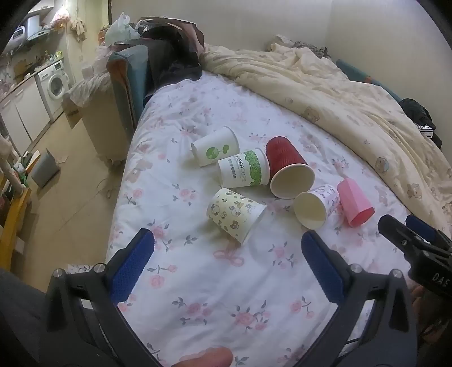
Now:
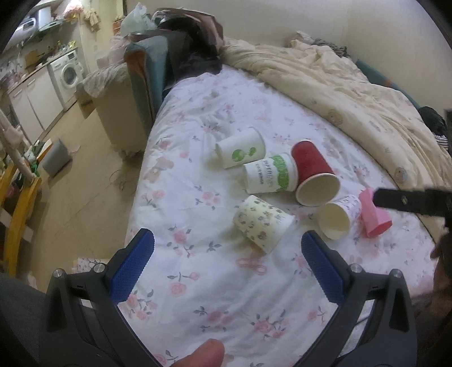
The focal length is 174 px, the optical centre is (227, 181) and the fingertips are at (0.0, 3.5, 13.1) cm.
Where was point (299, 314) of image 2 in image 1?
[281, 306]
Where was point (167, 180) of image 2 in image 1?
[146, 180]
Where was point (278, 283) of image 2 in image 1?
[256, 274]
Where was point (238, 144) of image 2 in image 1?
[212, 143]
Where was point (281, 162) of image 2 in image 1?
[252, 156]
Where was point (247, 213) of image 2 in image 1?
[219, 204]
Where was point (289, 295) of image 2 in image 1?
[268, 286]
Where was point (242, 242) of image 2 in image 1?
[218, 235]
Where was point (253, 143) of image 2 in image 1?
[227, 140]
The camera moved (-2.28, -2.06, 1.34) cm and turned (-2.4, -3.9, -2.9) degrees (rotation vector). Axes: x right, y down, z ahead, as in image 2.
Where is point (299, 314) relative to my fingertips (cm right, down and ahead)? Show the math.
In image 1: (281, 306)
Lens distortion: too large to triangulate
Estimated depth ≈ 18.3 cm
Right of the camera ≈ 10.6 cm
Down from the camera ≈ 19.7 cm
Offset = (right, down, depth) - fingertips = (10.6, 19.7, 18.3) - (0.0, 3.5, 13.1) = (10.6, 16.2, 5.2) cm
Between the fingers? no
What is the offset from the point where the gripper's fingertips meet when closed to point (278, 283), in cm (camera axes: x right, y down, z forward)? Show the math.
In image 1: (256, 274)
Lens distortion: too large to triangulate
Estimated depth ≈ 21.7 cm
Right of the camera ≈ 7.6 cm
Down from the camera ≈ 15.0 cm
Offset = (right, down, depth) - fingertips = (7.6, 15.0, 21.7) - (0.0, 3.5, 13.1) = (7.6, 11.5, 8.6) cm
Between the fingers? no
